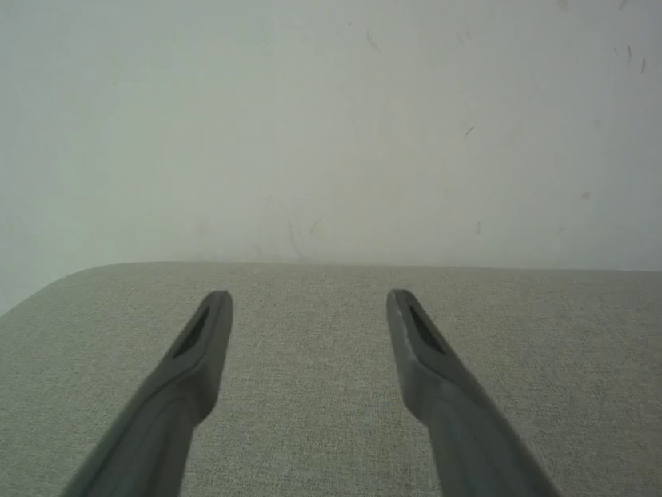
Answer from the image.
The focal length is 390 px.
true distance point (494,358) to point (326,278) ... 0.182 meters
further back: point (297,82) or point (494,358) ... point (297,82)
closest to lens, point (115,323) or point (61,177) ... point (115,323)
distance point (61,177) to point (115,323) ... 0.315 meters
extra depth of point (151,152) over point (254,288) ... 0.116 meters
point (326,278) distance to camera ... 0.408 meters
